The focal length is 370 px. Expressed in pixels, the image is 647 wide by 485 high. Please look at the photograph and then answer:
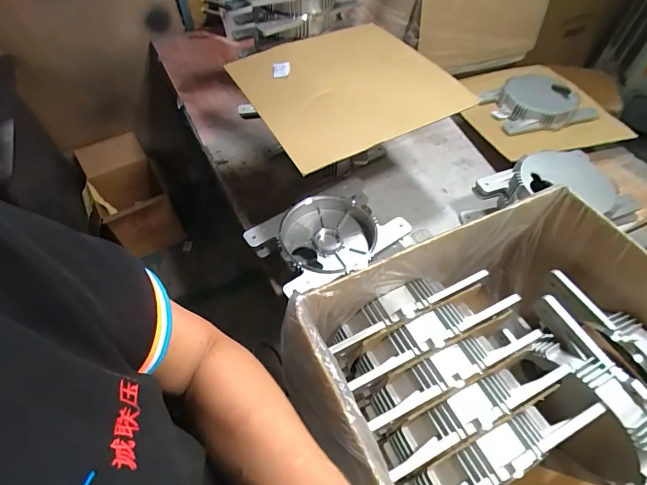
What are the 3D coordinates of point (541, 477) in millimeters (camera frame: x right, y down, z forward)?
(282, 304, 478)

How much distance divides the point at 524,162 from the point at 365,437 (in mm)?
649

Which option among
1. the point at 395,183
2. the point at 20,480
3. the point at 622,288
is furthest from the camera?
the point at 395,183

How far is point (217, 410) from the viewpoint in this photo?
0.281 m

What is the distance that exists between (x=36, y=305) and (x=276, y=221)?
1.805ft

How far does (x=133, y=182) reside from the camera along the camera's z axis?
1.461 metres

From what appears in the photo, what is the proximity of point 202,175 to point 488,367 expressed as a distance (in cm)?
158.7

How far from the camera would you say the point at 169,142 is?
1.670 metres

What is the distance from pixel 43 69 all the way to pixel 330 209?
3.833ft

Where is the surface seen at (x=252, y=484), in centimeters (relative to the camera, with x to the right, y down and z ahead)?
(-5.0, 17.0, 25.9)

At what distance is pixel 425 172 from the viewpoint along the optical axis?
0.928m

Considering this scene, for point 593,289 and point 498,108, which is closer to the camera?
point 593,289

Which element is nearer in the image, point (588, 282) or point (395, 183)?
point (588, 282)

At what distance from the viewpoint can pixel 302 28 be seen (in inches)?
30.72

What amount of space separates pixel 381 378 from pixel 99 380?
335mm

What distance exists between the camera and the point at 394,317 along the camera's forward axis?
0.479 meters

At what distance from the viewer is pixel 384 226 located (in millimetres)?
721

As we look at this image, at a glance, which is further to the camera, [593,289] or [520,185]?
[520,185]

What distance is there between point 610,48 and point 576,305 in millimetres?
2350

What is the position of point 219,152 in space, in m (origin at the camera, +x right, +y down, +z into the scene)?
(-0.269, -0.235, 0.959)

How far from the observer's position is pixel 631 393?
1.393ft

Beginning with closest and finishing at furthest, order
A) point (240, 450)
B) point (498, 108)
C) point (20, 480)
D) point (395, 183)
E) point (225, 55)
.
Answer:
point (20, 480) → point (240, 450) → point (395, 183) → point (498, 108) → point (225, 55)

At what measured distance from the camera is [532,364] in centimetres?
52.5
